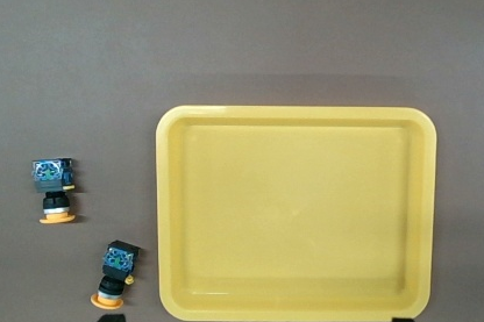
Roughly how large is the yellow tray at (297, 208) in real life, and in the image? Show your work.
Actual size ≈ 33.2 cm
Opposite edges: (159, 212), (432, 215)
Size in the image = √((432 - 159)² + (215 - 212)²) = 273 px
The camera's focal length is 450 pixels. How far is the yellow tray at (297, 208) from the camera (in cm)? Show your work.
Depth = focal length × actual size / size in the image = 450 × 33.2 / 273 = 54.7 cm
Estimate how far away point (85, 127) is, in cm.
56.0
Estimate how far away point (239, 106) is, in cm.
55.9
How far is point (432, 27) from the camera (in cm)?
55.1
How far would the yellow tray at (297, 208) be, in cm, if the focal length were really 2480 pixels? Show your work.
Depth = focal length × actual size / size in the image = 2480 × 33.2 / 273 = 301.6 cm
